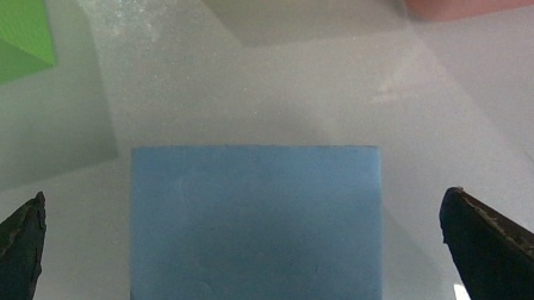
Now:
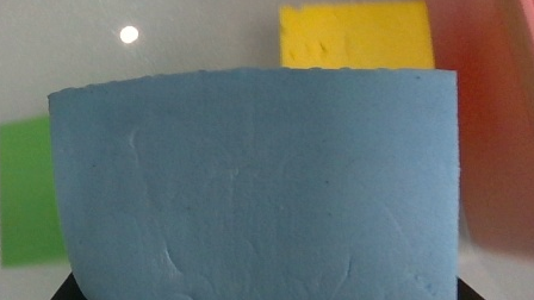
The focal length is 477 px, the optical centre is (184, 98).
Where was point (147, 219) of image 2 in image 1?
moved
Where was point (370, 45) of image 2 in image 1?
out of view
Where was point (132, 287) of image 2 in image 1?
moved
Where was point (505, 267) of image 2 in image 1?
[453, 40]
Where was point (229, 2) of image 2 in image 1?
out of view
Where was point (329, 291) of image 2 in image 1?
out of view
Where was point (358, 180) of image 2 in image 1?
moved
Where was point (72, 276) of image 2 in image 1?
on the gripper
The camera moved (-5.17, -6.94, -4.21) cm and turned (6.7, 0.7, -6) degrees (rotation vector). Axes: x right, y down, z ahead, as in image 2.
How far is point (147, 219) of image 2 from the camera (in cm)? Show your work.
Same point in image 1: it moved, so can't triangulate
Depth ≈ 6.7 cm
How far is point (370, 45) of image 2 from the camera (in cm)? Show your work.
Same point in image 1: out of view, so can't triangulate
Depth ≈ 19.4 cm
